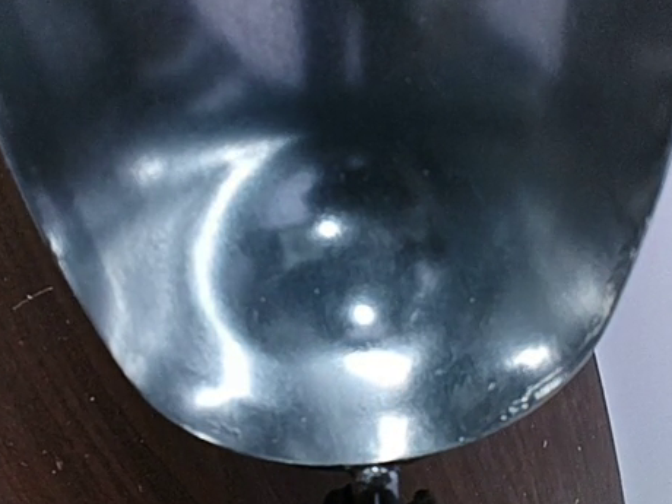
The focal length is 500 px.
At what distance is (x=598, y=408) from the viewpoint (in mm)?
492

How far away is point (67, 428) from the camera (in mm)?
166

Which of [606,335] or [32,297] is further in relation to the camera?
[606,335]

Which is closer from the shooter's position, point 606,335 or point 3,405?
point 3,405

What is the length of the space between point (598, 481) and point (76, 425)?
0.542 meters

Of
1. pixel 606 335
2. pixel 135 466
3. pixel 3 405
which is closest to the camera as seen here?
pixel 3 405

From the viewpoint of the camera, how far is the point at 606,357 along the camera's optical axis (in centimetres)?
51.3

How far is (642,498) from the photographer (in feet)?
1.754

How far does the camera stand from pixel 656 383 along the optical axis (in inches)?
18.87

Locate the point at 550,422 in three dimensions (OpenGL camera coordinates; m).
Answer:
(0.195, -0.159, -0.409)

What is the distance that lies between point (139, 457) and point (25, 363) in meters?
0.060

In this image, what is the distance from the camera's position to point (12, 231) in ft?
0.540

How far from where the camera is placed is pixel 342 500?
8.5cm

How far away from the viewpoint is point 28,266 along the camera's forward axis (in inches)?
6.58

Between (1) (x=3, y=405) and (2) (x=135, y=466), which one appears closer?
(1) (x=3, y=405)

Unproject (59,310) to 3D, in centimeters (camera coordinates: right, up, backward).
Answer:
(-10.8, -2.3, -17.3)

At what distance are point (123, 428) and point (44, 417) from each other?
0.033m

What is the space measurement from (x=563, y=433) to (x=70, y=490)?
42.6 centimetres

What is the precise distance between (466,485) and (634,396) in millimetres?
326

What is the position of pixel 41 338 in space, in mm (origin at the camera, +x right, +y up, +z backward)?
(-113, -33, -166)

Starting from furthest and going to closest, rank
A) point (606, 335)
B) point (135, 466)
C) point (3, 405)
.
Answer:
point (606, 335) > point (135, 466) > point (3, 405)

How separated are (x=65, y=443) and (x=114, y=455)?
0.021 meters

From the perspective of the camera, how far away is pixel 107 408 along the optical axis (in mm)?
178
